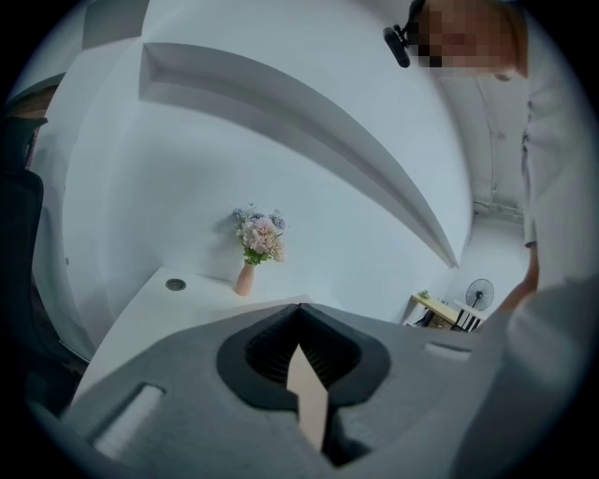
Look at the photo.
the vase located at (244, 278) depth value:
479 mm
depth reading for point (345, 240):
716 mm
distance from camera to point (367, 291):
924 mm
